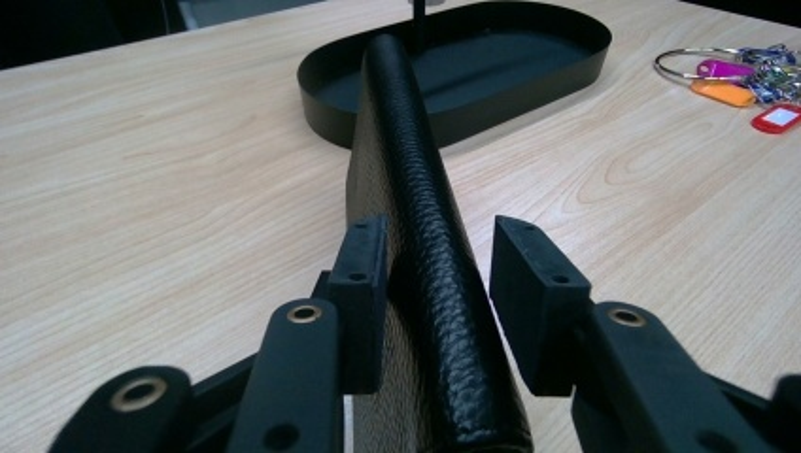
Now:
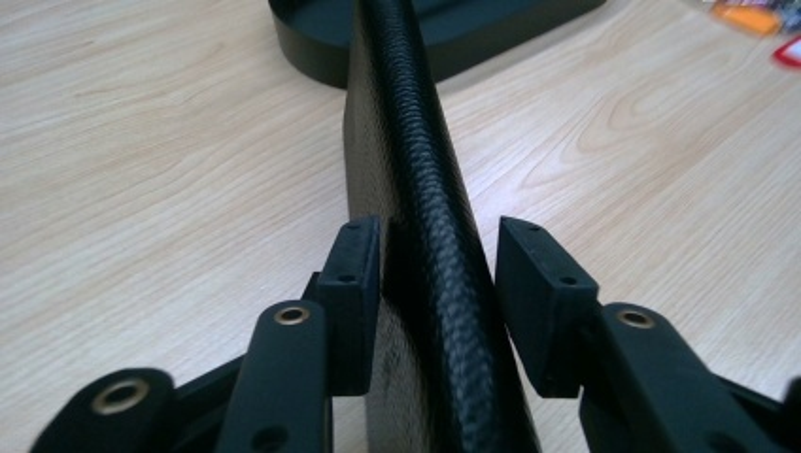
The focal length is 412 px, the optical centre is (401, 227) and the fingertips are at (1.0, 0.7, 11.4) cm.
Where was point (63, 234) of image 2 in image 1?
[99, 274]
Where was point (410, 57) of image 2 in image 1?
[410, 106]
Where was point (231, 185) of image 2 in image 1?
[256, 232]
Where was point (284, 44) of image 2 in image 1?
[308, 115]
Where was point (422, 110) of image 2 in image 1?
[418, 144]
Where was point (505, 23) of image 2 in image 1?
[505, 95]
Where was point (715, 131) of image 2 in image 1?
[706, 185]
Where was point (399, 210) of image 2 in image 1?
[399, 232]
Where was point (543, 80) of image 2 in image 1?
[542, 143]
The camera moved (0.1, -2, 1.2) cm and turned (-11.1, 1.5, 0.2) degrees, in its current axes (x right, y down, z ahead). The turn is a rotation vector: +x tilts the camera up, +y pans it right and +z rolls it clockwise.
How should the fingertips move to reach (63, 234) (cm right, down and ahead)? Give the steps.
In image 1: (99, 274)
Lens distortion: small
Without the rotation = (99, 274) rotated by (11.1, -1.5, -0.2) degrees = (83, 195)
Shift in y = 195 - 234 = -39 px
Pixels from centre = 195 - 227 = -32 px
Depth = (focal length × move down - pixels from centre × move ahead) / shift = (412 × (-2) - (-32) × 1.2) / (-39) = (-824 - (-38.4)) / (-39) = -785.6 / (-39) = 20.1 cm
Right of the camera ≈ -16.7 cm
Down from the camera ≈ 0.4 cm
From the fingertips = (right, down, depth) - fingertips = (-16.7, 0.4, 20.1) - (1.0, 0.7, 11.4) = (-17.7, -0.3, 8.7) cm
Would the fingertips close on that exact spot? no
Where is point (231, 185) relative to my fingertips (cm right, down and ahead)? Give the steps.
In image 1: (256, 232)
Lens distortion: small
Without the rotation = (256, 232) rotated by (11.1, -1.5, -0.2) degrees = (241, 152)
Shift in y = 152 - 185 = -33 px
Pixels from centre = 152 - 227 = -75 px
Depth = (focal length × move down - pixels from centre × move ahead) / shift = (412 × (-2) - (-75) × 1.2) / (-33) = (-824 - (-90)) / (-33) = -734 / (-33) = 22.2 cm
Right of the camera = (x - centre x) × depth / focal length = (231 - 401) × 22.2 / 412 = -9.2 cm
Down from the camera = (y - centre y) × depth / focal length = (185 - 227) × 22.2 / 412 = -2.3 cm
From the fingertips = (right, down, depth) - fingertips = (-9.2, -2.3, 22.2) - (1.0, 0.7, 11.4) = (-10.2, -3.0, 10.8) cm
Would the fingertips close on that exact spot? no
